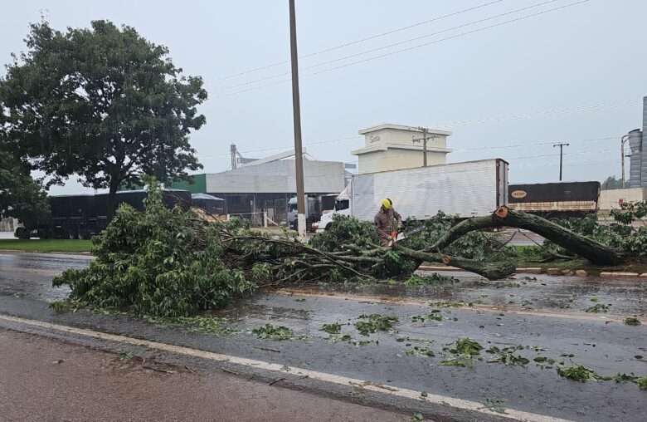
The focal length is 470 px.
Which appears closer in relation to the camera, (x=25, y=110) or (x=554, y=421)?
(x=554, y=421)

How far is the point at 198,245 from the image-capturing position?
8.03 metres

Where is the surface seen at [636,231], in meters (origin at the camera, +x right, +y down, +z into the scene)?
(6.49, 0.42, 9.82)

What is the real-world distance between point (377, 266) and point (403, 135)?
54882mm

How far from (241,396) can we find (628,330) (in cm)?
421

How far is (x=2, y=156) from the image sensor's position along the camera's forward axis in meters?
26.4

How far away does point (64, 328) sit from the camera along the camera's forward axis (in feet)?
21.2

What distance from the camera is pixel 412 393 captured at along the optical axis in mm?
3797

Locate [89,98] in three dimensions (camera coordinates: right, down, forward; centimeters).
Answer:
(-1143, -550, 2320)

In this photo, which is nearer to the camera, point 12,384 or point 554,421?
point 554,421

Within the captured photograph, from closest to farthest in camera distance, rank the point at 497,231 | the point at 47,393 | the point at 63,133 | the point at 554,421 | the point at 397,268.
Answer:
the point at 554,421, the point at 47,393, the point at 397,268, the point at 497,231, the point at 63,133

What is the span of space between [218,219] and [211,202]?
89.2ft

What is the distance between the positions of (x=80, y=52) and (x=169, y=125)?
17.0ft

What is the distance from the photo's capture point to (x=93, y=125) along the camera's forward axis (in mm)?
22141

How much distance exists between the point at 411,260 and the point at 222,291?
379 cm

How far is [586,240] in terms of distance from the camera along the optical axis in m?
9.00

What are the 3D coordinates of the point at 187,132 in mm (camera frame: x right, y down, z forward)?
(-7387, -4243, 25656)

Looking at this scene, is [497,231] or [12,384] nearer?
[12,384]

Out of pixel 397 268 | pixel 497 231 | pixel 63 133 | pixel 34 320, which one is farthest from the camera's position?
pixel 63 133

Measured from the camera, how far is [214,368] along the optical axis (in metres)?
4.62

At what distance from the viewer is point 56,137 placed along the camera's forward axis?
2308 cm

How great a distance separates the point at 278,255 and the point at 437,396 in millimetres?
5855

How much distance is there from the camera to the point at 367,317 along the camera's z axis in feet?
20.3
